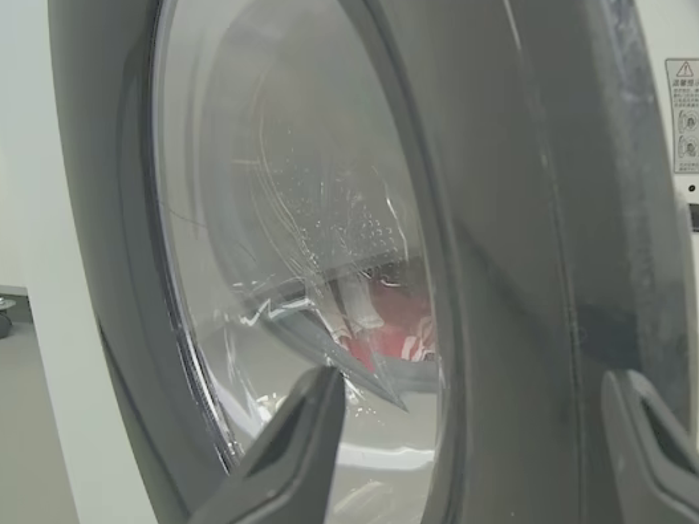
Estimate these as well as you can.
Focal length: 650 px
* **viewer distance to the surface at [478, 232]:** 5.1 in.
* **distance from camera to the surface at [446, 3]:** 4.9 in.
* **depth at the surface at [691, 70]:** 16.4 in.
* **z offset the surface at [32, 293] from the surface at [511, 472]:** 16.1 in.
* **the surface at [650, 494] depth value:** 2.9 in.
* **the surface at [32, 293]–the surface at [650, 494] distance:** 21.3 in.
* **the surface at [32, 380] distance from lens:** 46.2 in.
